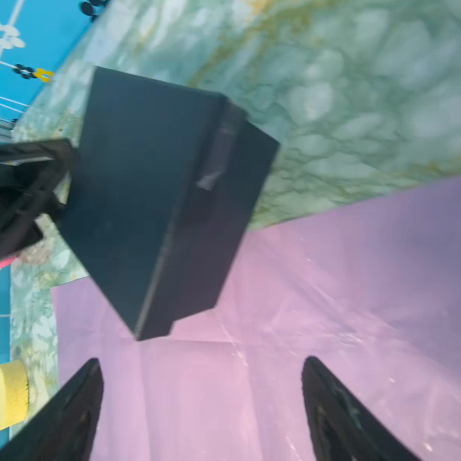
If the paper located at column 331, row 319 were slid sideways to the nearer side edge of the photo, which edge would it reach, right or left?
right
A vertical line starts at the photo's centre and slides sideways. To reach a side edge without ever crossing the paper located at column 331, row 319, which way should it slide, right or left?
left
